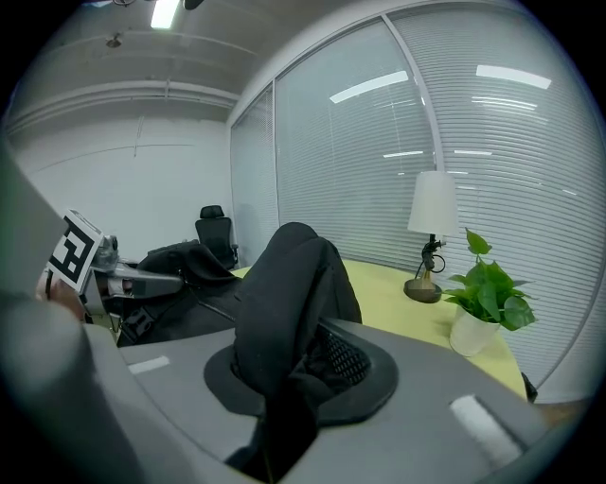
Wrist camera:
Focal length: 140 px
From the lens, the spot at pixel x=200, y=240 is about 173.8 centimeters away.
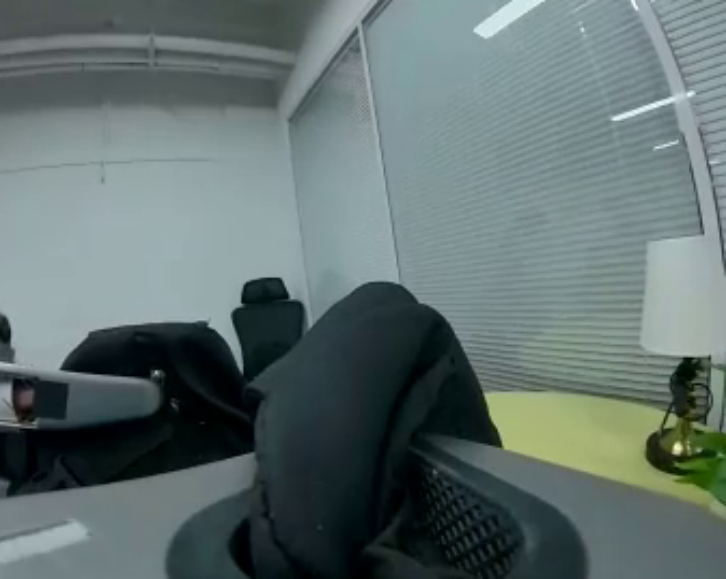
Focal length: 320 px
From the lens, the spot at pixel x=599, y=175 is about 64.0 centimeters away.
